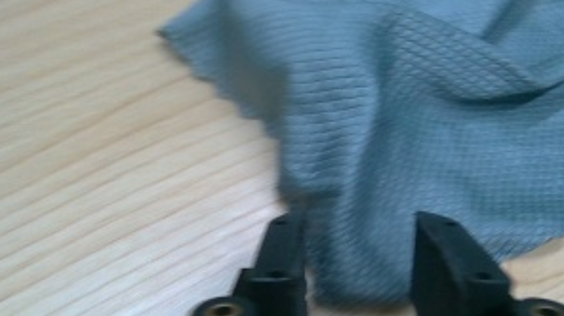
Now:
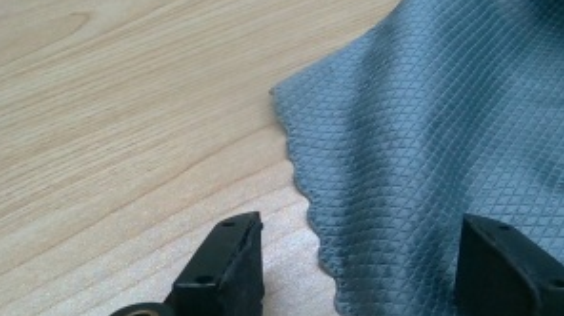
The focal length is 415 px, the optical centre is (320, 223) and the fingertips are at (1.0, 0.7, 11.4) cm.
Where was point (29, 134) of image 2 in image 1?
out of view
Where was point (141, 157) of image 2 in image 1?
[65, 106]
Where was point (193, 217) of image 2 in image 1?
[111, 154]
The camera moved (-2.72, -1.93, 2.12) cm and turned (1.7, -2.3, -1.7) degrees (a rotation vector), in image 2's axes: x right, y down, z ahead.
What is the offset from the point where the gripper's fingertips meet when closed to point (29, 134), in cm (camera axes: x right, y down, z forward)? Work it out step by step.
Match in image 1: out of view, so can't triangulate
Depth by eye ≈ 13.6 cm
Right of the camera = (x - centre x) * depth / focal length = (29 - 320) * 13.6 / 415 = -9.5 cm
Down from the camera = (y - centre y) * depth / focal length = (134 - 223) * 13.6 / 415 = -2.9 cm
From the fingertips = (right, down, depth) - fingertips = (-9.5, -2.9, 13.6) - (1.0, 0.7, 11.4) = (-10.5, -3.6, 2.2) cm
Is that point where the fingertips would close? no
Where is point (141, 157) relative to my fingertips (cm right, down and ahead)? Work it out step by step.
Match in image 1: (65, 106)
Lens distortion: small
Corrected for the turn = (65, 106) rotated by (-1.7, 2.3, 1.7) degrees = (93, 115)
Parallax in x = 93 - 141 = -48 px
Pixels from centre = 93 - 320 = -227 px
Depth = (focal length * move right - pixels from centre * move ahead) / parallax = (415 * (-2.72) - (-227) * 2.12) / (-48) = (-1128.8 - (-481.24)) / (-48) = -647.56 / (-48) = 13.5 cm
Right of the camera = (x - centre x) * depth / focal length = (141 - 320) * 13.5 / 415 = -5.8 cm
Down from the camera = (y - centre y) * depth / focal length = (157 - 223) * 13.5 / 415 = -2.1 cm
From the fingertips = (right, down, depth) - fingertips = (-5.8, -2.1, 13.5) - (1.0, 0.7, 11.4) = (-6.8, -2.8, 2.1) cm
Is that point where the fingertips would close? no
